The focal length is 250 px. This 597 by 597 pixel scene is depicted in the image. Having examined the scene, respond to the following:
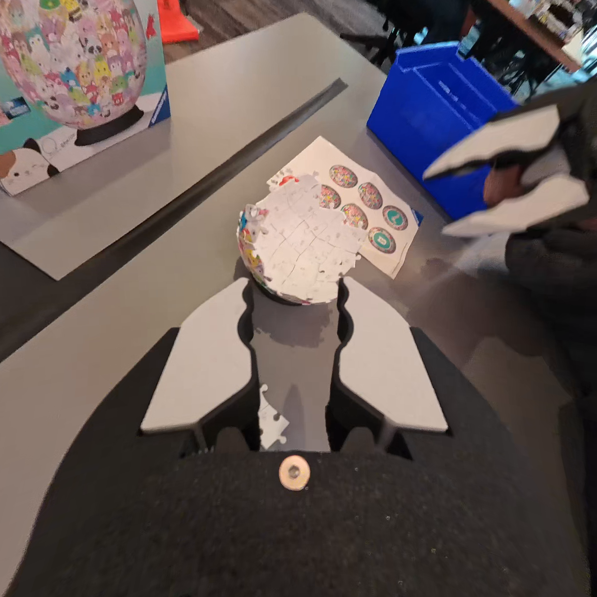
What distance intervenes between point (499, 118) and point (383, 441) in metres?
0.25

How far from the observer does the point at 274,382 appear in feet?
0.78

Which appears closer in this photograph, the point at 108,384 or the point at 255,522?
the point at 255,522

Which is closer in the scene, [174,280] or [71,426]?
[71,426]

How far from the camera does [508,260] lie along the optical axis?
1.194ft

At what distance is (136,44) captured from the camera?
231 millimetres

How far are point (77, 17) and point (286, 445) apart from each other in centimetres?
37.4

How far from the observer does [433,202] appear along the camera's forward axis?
427mm

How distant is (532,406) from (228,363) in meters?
0.43

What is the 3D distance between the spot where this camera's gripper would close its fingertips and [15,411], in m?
0.22

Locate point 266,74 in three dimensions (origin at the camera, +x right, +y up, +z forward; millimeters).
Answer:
(-53, 363, 406)

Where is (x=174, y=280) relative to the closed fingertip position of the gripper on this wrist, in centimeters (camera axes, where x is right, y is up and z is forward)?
(-11.8, 0.8, 10.0)

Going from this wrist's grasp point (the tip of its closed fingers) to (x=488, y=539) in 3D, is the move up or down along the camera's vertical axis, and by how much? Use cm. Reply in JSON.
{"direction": "down", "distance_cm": 4.9}

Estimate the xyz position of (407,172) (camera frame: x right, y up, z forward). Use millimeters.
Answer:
(188, 218, 434)

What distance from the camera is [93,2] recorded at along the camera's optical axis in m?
0.19

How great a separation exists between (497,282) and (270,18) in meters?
2.42

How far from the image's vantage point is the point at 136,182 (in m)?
0.27

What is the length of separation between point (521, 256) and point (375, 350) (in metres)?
0.39

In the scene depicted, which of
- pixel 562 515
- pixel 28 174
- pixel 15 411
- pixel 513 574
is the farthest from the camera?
pixel 562 515

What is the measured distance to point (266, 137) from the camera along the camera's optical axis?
35.5 cm

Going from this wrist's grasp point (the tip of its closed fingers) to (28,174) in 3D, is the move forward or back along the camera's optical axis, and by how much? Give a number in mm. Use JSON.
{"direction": "forward", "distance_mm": 79}

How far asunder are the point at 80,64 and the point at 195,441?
0.31m

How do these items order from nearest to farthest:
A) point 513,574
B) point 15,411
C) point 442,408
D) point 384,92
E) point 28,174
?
point 513,574, point 442,408, point 15,411, point 28,174, point 384,92

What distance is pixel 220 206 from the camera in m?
0.29

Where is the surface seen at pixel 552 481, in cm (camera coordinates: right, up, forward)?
(30.0, -21.7, 29.6)

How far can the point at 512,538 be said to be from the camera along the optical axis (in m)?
0.04

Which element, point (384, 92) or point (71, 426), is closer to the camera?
point (71, 426)
